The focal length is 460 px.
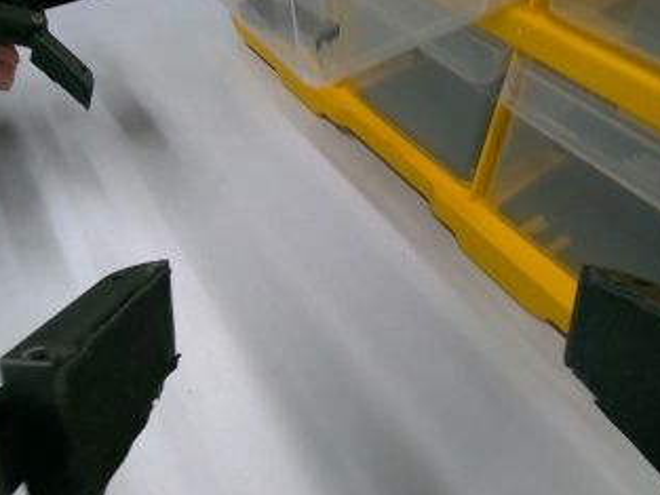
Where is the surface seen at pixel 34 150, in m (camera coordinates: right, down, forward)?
(-0.200, -0.066, 0.306)

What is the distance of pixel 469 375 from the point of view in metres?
0.21

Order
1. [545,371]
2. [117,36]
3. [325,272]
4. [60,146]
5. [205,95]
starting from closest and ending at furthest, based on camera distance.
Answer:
1. [545,371]
2. [325,272]
3. [60,146]
4. [205,95]
5. [117,36]

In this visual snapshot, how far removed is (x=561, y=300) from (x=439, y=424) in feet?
0.25

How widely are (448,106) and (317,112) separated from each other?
4.59 inches

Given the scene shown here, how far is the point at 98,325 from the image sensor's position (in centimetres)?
6.7

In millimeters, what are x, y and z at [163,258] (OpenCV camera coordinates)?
(-92, 6, 251)

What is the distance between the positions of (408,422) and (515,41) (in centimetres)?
15.6

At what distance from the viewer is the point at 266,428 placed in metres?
0.20

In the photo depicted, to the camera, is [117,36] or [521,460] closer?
[521,460]

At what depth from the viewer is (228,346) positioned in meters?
0.22

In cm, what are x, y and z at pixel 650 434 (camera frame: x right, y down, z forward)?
(5.2, 3.0, 7.4)

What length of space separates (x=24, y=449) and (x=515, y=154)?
7.87 inches

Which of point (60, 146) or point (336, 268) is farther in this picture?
point (60, 146)

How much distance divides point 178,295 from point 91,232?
7.3cm

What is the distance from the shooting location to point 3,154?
0.30 meters

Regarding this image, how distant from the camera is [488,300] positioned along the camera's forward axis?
231 mm

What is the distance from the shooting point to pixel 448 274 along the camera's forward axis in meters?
0.24

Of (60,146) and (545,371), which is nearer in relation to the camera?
(545,371)

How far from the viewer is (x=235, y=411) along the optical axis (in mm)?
200

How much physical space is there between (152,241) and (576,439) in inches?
9.04

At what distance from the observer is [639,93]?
0.14 meters

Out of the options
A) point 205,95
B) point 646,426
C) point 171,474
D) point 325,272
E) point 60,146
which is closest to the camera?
point 646,426
